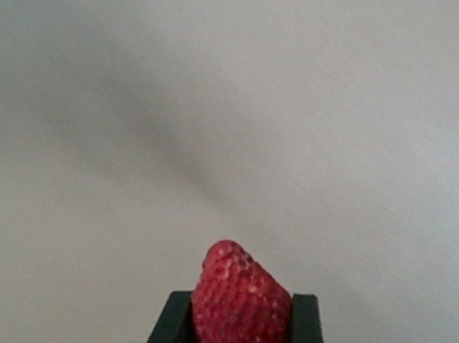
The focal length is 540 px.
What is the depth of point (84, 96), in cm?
24.1
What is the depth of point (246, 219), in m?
0.249
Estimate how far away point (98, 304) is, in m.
0.256
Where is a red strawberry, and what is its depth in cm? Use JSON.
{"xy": [237, 297], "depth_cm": 14.1}
